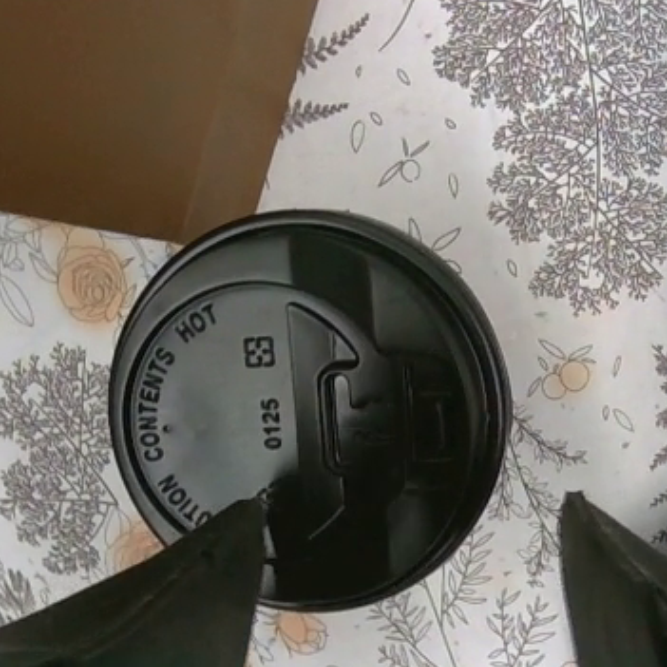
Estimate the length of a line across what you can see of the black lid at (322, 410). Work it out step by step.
Physical size ≈ 8.5 cm
Edge pixels: (139, 298), (481, 508)
Size in the image = sqrt((481 - 139)^2 + (508 - 298)^2) = 401 px
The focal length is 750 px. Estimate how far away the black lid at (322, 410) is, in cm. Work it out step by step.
Distance from the camera = focal length * physical size / size in the image = 750 * 8.5 / 401 = 15.9 cm
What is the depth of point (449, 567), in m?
0.26
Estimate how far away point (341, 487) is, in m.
0.16
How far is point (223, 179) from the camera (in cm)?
21.4
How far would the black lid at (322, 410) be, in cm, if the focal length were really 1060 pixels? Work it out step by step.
Distance from the camera = focal length * physical size / size in the image = 1060 * 8.5 / 401 = 22.5 cm
